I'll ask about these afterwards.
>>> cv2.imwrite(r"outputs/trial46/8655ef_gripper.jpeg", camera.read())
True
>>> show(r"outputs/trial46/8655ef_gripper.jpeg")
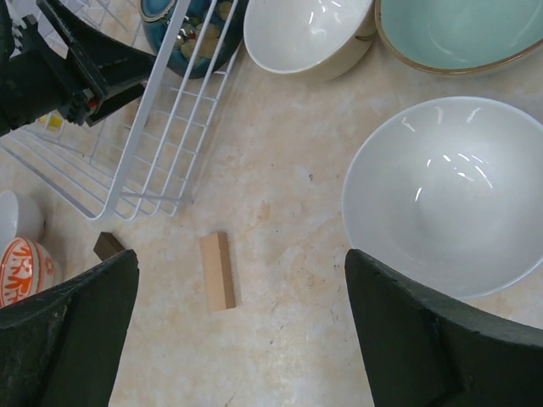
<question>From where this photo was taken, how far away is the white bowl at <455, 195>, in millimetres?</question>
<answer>271</answer>
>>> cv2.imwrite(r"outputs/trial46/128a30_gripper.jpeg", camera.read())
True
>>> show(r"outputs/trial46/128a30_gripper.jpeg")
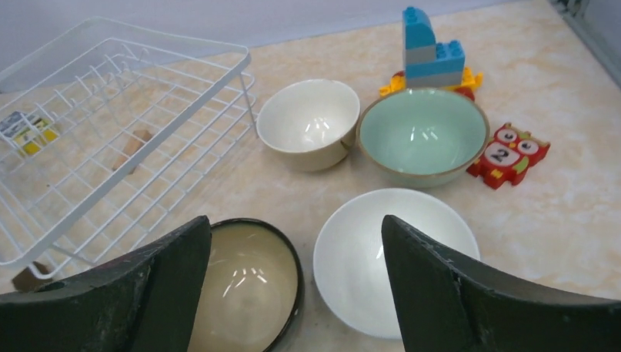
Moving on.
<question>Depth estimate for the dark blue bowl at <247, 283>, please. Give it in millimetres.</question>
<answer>322</answer>
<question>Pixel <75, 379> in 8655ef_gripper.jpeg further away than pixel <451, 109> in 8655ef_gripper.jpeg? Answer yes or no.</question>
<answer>No</answer>
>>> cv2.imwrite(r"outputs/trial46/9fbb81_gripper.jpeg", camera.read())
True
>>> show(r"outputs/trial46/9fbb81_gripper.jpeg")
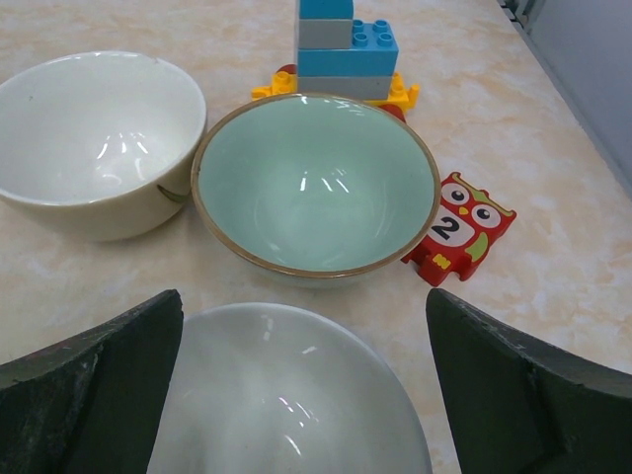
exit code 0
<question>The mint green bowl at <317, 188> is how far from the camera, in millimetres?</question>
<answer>247</answer>
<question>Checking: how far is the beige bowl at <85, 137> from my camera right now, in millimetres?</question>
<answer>261</answer>
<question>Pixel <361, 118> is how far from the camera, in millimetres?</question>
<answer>241</answer>
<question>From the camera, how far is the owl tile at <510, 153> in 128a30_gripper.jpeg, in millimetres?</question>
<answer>331</answer>
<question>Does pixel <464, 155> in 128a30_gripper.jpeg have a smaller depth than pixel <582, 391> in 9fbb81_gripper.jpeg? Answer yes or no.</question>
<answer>No</answer>
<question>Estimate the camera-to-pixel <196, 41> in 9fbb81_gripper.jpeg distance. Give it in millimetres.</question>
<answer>374</answer>
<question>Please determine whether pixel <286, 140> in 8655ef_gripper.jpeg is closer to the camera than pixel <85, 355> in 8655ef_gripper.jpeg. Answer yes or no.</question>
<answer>No</answer>
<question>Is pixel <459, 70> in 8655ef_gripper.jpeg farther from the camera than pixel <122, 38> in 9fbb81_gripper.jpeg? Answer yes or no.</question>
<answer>No</answer>
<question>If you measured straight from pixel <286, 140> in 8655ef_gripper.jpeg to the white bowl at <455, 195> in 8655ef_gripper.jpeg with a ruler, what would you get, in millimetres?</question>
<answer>157</answer>
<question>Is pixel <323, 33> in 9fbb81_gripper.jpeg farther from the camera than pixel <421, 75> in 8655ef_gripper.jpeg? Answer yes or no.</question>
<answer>No</answer>
